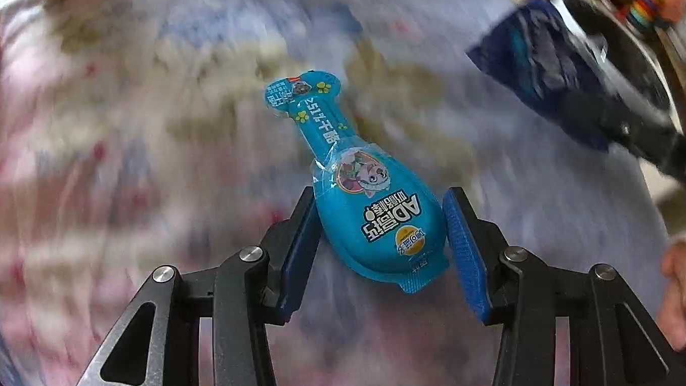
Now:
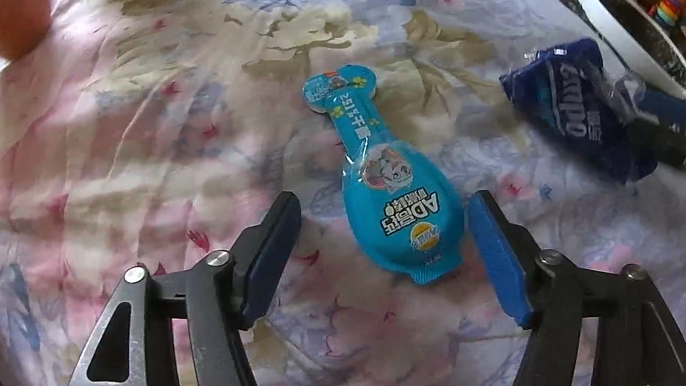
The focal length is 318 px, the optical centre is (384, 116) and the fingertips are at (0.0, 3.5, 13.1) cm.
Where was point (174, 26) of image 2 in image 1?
[105, 70]
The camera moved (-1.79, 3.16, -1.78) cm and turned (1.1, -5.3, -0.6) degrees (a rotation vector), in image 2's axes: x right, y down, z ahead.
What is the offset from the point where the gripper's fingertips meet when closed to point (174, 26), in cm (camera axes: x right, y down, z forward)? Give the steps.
Same point in image 1: (105, 70)
Lens distortion: too large to triangulate
Depth ~ 16.9 cm
Right of the camera ~ -13.9 cm
Down from the camera ~ -5.9 cm
From the fingertips = (right, down, depth) - fingertips = (-13.9, -5.9, 16.9) - (0.0, 3.5, 13.1) = (-13.9, -9.4, 3.8) cm
Is that point where the fingertips would close? no
